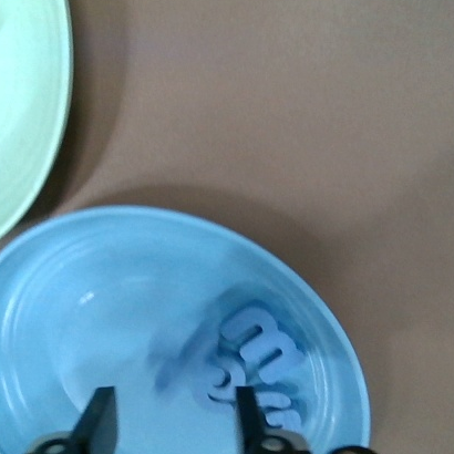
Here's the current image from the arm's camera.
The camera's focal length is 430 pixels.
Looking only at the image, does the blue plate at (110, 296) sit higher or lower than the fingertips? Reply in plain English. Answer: The blue plate at (110, 296) is higher in the image.
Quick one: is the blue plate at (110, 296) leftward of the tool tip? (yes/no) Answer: yes
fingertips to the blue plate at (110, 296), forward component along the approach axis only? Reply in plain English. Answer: The remaining forward travel before the fingers are even with the blue plate at (110, 296) is 0.055 m.
